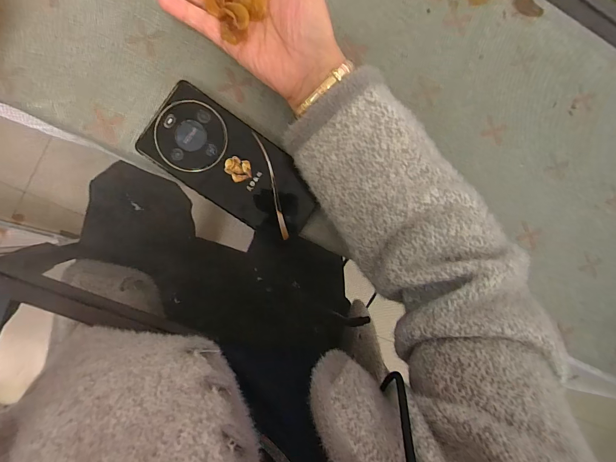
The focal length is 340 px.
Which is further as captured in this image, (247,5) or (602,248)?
(602,248)

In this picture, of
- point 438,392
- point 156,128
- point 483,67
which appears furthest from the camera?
point 483,67

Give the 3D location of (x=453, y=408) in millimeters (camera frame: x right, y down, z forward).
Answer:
(94, 115, 219)

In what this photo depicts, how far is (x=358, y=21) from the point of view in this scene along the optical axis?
337 mm

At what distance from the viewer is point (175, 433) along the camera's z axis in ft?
0.684

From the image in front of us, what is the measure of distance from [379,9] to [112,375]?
1.308ft

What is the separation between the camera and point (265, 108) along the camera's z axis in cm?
32.5

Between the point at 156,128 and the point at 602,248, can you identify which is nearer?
the point at 156,128

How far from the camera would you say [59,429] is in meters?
0.190

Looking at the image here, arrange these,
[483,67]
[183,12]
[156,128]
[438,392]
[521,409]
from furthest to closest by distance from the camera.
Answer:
[483,67] > [156,128] > [183,12] > [438,392] > [521,409]

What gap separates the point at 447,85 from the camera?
35.4 centimetres

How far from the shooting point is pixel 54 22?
0.288 m

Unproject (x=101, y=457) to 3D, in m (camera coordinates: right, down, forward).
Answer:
(-0.116, 0.127, 0.191)

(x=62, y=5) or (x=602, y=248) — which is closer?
(x=62, y=5)

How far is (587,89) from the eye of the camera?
1.226 ft

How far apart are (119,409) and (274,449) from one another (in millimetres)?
104

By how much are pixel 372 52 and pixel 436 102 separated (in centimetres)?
8.4

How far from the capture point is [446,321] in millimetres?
256

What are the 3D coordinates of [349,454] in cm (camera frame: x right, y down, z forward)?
(2.6, 14.0, 21.2)

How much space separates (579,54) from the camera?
37.4 cm

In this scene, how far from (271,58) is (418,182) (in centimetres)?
15.8

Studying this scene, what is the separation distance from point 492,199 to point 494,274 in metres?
0.146

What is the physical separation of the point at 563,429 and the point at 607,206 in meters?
0.298
